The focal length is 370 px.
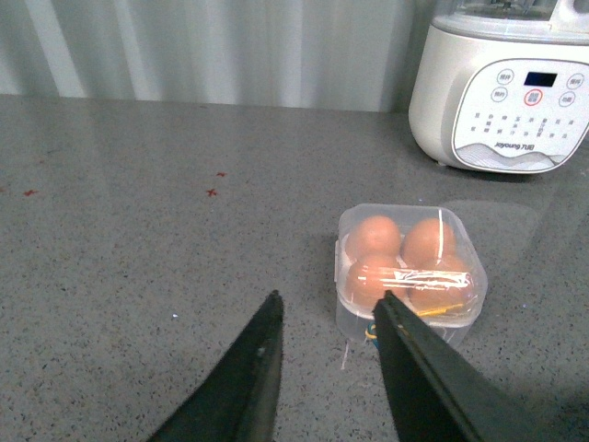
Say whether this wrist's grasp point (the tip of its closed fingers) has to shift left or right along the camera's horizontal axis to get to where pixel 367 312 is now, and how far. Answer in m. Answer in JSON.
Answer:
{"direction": "right", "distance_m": 0.040}

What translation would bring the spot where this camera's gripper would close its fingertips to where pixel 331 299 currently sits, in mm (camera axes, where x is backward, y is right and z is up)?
(-193, 21, -37)

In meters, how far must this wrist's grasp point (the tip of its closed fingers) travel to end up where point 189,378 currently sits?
0.171

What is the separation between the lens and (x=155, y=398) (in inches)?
8.81

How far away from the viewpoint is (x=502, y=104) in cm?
41.1

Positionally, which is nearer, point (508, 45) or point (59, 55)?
point (508, 45)

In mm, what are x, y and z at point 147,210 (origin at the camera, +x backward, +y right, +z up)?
(-393, -157, 17)

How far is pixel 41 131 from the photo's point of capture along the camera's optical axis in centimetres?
56.8

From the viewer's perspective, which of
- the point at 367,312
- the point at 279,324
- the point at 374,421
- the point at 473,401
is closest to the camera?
the point at 473,401

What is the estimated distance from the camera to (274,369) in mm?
80

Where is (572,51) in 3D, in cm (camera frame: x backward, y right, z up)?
(-38.1, 29.2, 18.4)

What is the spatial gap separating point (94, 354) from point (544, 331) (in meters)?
0.327

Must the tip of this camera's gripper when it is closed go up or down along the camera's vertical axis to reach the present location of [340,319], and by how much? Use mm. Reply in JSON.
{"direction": "down", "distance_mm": 45}

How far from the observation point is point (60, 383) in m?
0.229

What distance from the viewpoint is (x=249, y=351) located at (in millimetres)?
74

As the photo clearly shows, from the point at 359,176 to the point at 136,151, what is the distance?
0.313 m

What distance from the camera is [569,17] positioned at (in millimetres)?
410

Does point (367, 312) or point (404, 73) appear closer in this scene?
point (367, 312)

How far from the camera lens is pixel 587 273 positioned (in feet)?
1.097

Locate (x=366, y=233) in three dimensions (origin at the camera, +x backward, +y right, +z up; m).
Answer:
(-0.278, 0.055, -0.005)

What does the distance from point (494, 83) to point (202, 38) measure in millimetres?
486

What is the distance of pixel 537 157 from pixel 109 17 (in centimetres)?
70.4

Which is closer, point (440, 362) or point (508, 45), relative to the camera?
point (440, 362)

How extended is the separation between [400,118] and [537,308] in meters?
0.461

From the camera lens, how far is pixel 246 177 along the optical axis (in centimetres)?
46.2

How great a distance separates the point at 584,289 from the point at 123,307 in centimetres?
38.6

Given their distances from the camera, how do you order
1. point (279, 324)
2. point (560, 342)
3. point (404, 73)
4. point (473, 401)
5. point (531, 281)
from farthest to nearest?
point (404, 73)
point (531, 281)
point (560, 342)
point (279, 324)
point (473, 401)
